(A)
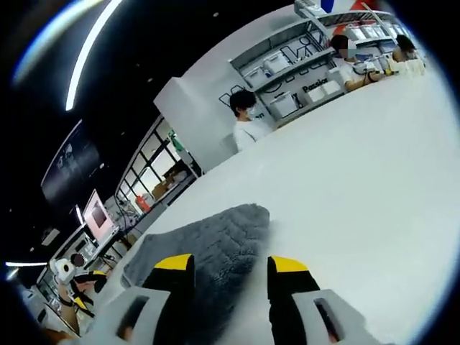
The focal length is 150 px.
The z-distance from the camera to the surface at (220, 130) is 2.55 m.
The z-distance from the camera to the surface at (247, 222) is 0.15 m.
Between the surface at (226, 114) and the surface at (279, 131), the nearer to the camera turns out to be the surface at (279, 131).
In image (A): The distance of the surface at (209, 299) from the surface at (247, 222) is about 0.08 m.
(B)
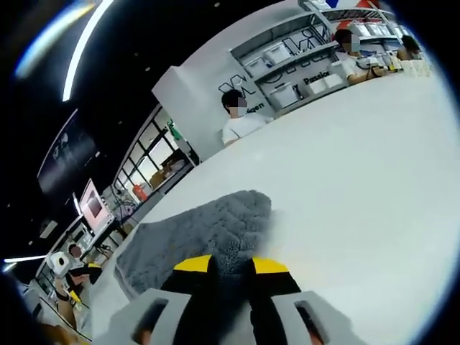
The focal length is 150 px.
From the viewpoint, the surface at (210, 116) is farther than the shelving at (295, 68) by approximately 0.74 m.
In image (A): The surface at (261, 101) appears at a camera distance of 2.20 m.
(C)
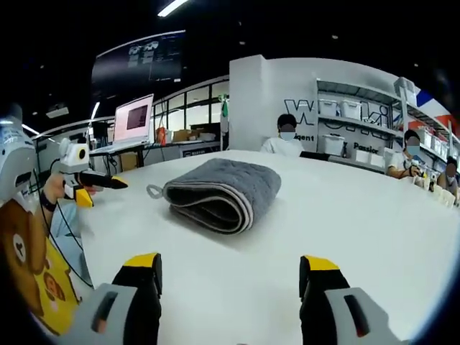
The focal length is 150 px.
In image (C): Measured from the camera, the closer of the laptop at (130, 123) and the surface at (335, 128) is the laptop at (130, 123).
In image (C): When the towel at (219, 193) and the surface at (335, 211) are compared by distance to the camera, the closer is the towel at (219, 193).
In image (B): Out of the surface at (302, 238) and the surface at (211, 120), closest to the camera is the surface at (302, 238).
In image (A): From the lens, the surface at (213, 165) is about 2.81 m away.
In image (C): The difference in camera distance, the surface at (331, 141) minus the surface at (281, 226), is 1.44 m.
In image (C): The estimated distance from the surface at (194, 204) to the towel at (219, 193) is 0.05 m.
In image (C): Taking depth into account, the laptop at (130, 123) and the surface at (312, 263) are 0.91 m apart.
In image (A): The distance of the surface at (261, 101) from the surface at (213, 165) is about 1.45 m.
